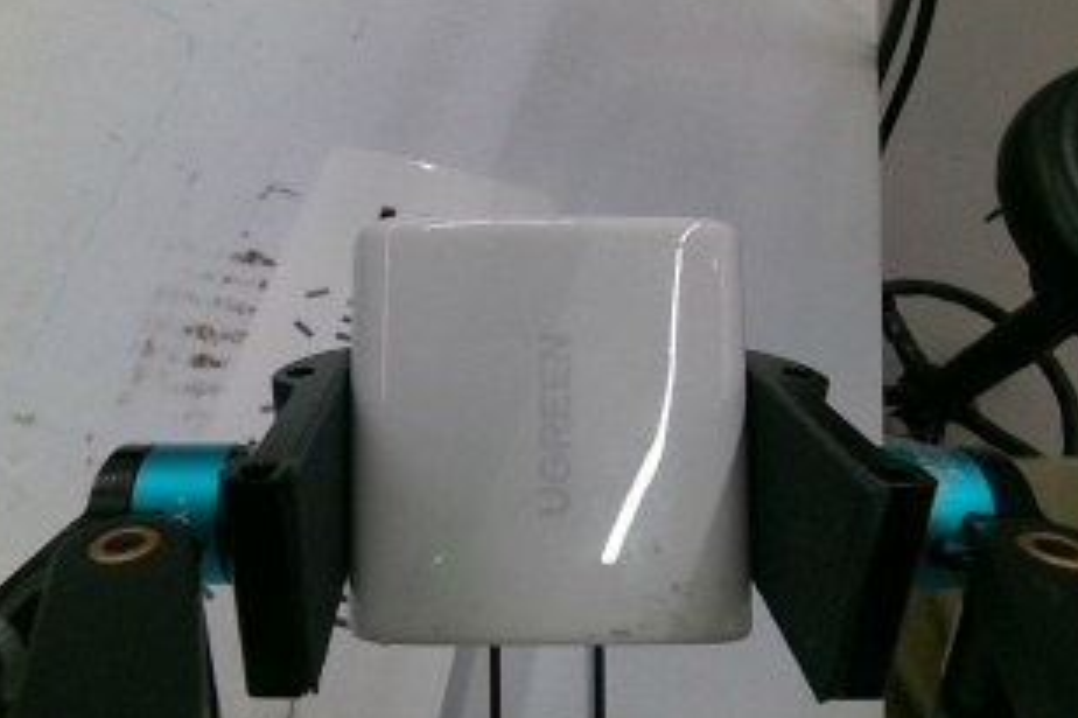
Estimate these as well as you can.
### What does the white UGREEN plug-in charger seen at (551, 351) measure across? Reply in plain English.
In reality, the white UGREEN plug-in charger seen at (551, 351) is 4.6 cm wide.

